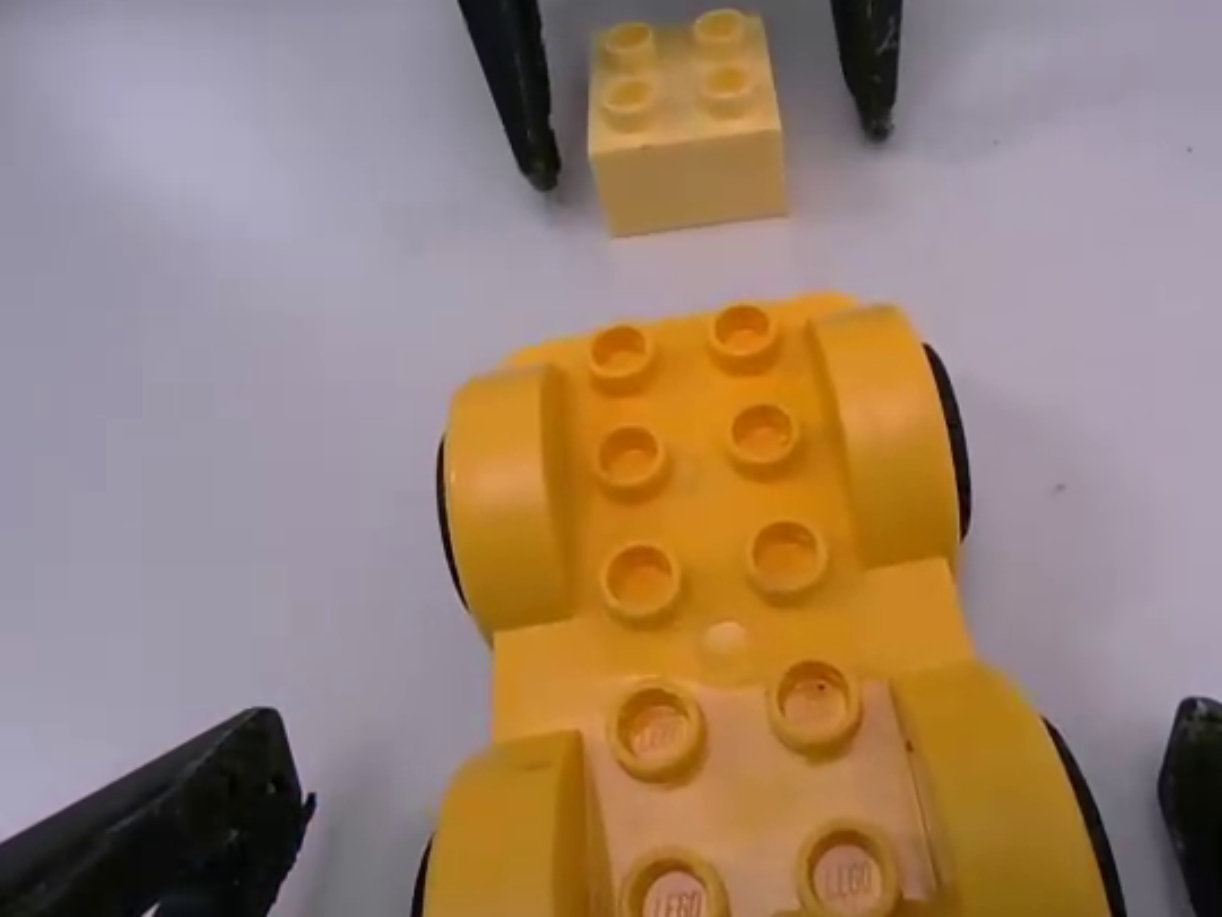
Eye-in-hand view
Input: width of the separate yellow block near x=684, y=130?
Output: 1.2 inches.
